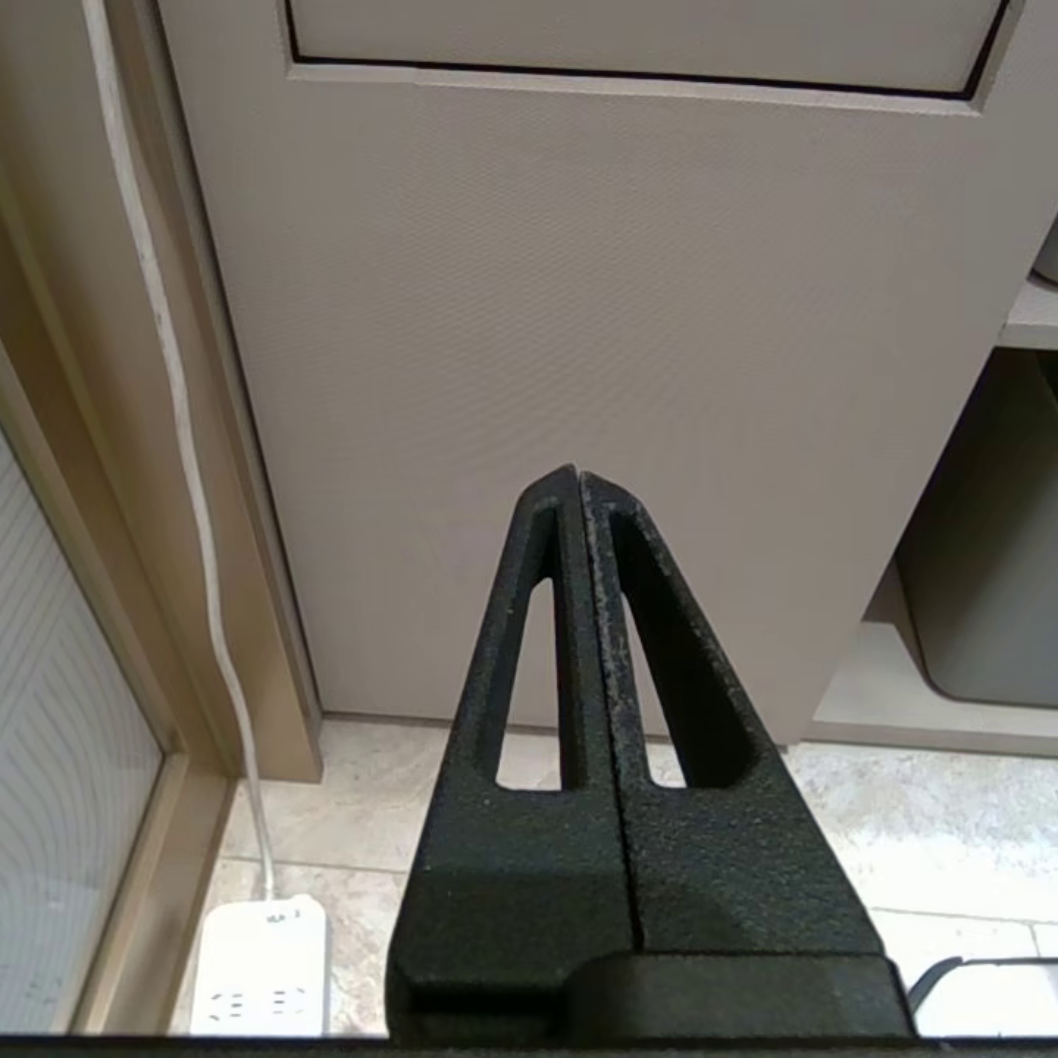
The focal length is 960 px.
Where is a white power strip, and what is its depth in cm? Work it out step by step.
Pixel: (263, 964)
Endpoints: (197, 966), (328, 966)
Size in the image = 328 - 197 = 131 px
Actual size ≈ 9.7 cm
Distance from the camera = focal length · actual size / size in the image = 960 · 9.7 / 131 = 71.1 cm
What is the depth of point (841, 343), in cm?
51.2
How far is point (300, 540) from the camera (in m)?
0.69
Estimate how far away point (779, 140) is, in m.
0.43
